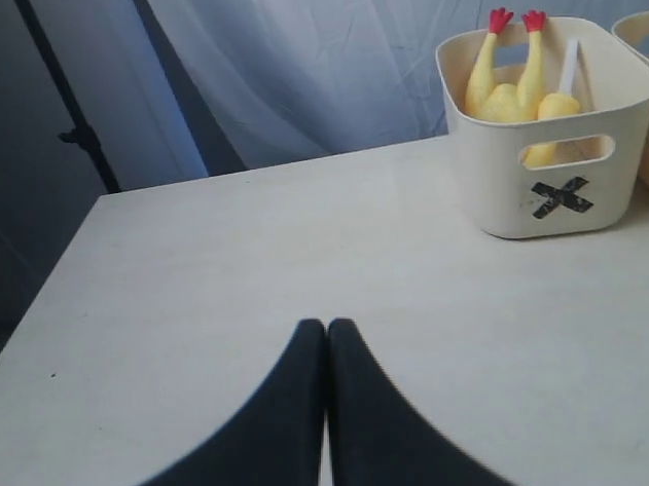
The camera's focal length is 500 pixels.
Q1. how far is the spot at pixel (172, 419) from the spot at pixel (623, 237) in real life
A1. 461 millimetres

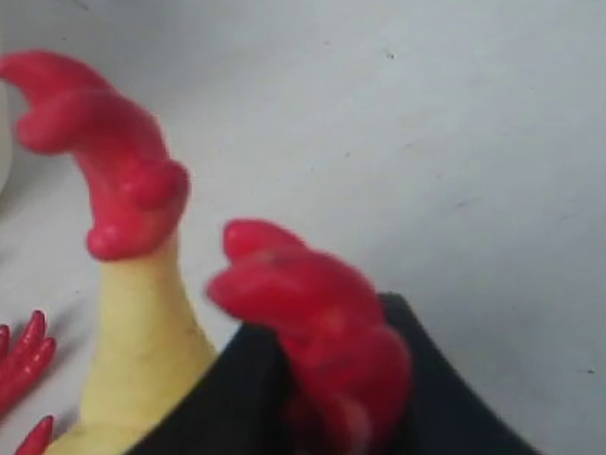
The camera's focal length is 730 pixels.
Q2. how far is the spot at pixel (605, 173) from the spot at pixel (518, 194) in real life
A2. 57 millimetres

